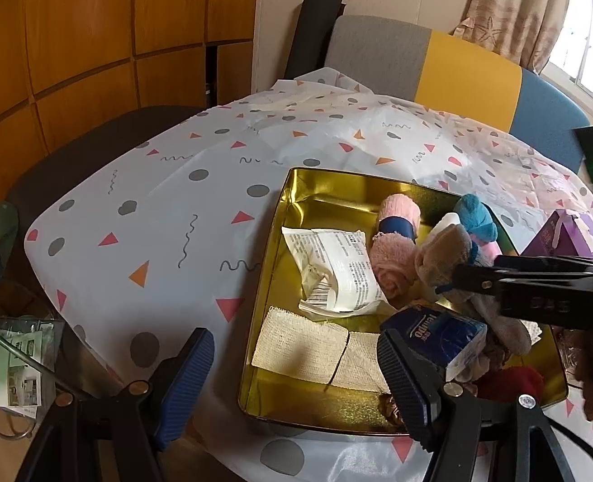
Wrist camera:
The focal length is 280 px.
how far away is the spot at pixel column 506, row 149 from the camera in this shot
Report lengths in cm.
68.2 cm

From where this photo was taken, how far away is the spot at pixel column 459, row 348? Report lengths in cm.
15.7 cm

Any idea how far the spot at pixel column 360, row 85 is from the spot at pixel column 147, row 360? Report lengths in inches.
41.2 in

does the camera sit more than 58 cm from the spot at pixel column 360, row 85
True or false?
true

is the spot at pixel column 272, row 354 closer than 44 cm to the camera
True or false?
true

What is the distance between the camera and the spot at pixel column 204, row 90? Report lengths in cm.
108.6 cm

